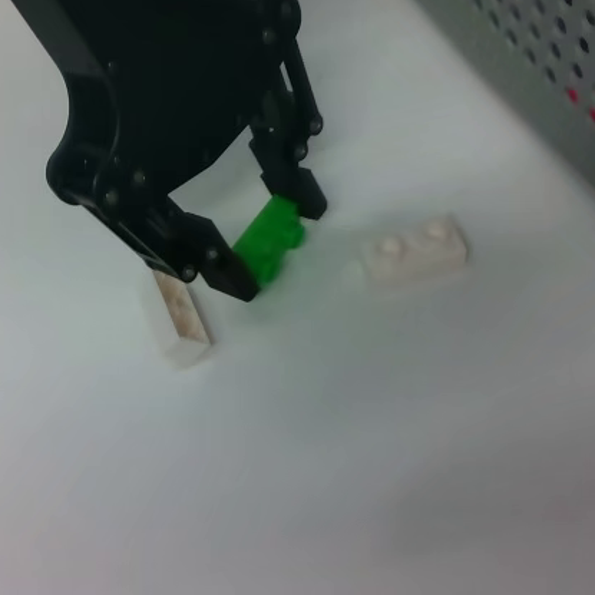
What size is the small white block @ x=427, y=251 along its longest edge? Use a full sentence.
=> Measured along its longest side, the small white block @ x=427, y=251 is about 3.4 centimeters.
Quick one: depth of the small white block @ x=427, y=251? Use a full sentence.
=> From the viewpoint of this photo, the small white block @ x=427, y=251 is 28.6 centimeters away.
